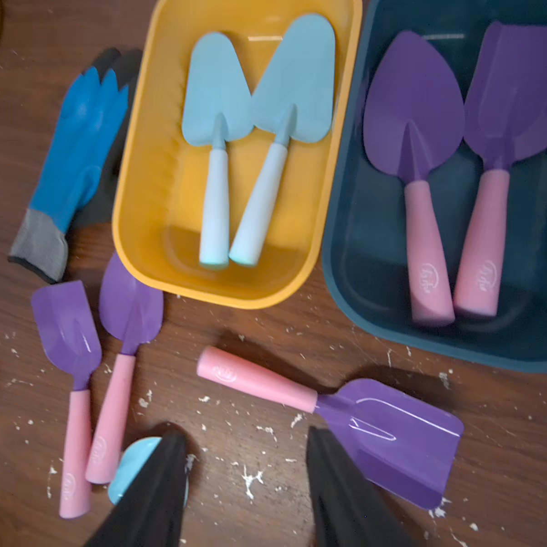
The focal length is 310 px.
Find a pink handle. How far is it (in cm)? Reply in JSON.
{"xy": [226, 369], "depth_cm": 25.6}
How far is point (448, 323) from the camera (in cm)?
21.9
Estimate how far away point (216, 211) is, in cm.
26.0
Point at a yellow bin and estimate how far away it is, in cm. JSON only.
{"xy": [162, 179], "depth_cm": 29.2}
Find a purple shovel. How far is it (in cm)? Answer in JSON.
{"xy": [415, 115], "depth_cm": 24.0}
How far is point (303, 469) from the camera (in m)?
0.260
